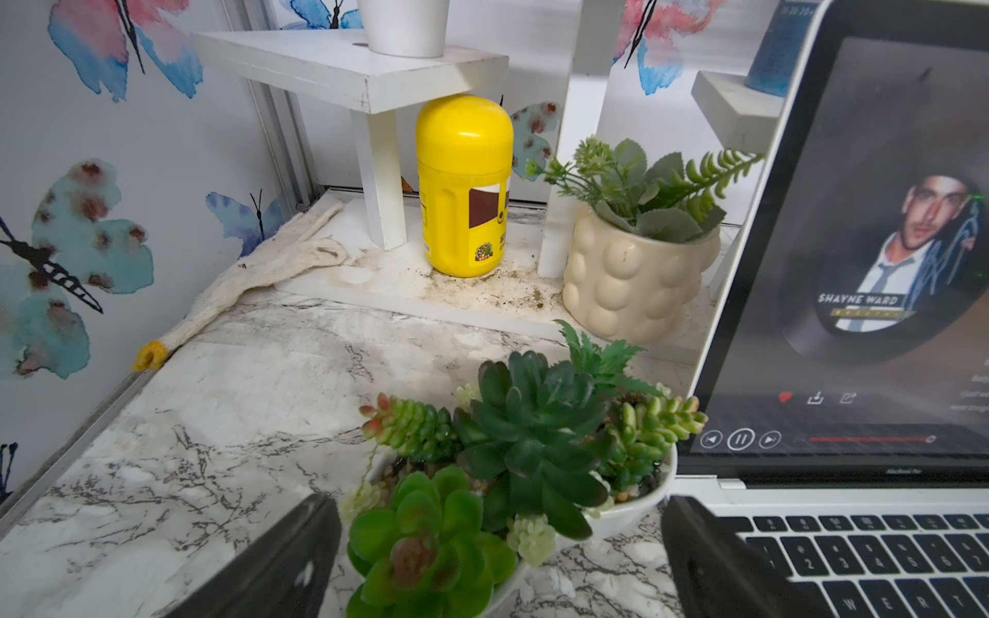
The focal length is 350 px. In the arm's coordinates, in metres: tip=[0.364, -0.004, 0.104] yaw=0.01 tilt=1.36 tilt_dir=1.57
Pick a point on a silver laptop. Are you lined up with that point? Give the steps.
Silver laptop: pixel (836, 460)
Where the gripper would land if lowered straight down: (491, 559)
Offset right in the picture ≈ 0.208 m
Offset up in the picture ≈ 0.067 m
Picture right, in the arm's axes = (cos(yaw), sin(yaw)) = (cos(0.01), sin(0.01)) = (1.000, 0.010)
Picture up, in the arm's axes = (-sin(yaw), cos(yaw)) = (-0.010, 1.000)
Move = offset right × picture right + offset up × picture up = 0.208 × (1.000, 0.010) + 0.067 × (-0.010, 1.000) = (0.207, 0.069) m
Target = tip + move = (0.364, -0.004) + (0.207, 0.069) = (0.571, 0.065) m
Length of the move = √(0.207² + 0.069²) = 0.218 m
Lined up (within 0.02 m)? 0.218 ≥ 0.02, so no
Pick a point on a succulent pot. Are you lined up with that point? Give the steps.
Succulent pot: pixel (630, 277)
Where the gripper would land if lowered straight down: (491, 559)
Offset right in the picture ≈ 0.086 m
Offset up in the picture ≈ 0.147 m
Picture right, in the arm's axes = (cos(yaw), sin(yaw)) = (cos(0.01), sin(0.01)) = (1.000, 0.010)
Picture up, in the arm's axes = (-sin(yaw), cos(yaw)) = (-0.010, 1.000)
Move = offset right × picture right + offset up × picture up = 0.086 × (1.000, 0.010) + 0.147 × (-0.010, 1.000) = (0.085, 0.148) m
Target = tip + move = (0.364, -0.004) + (0.085, 0.148) = (0.449, 0.144) m
Length of the move = √(0.085² + 0.148²) = 0.171 m
Lined up (within 0.02 m)? 0.171 ≥ 0.02, so no
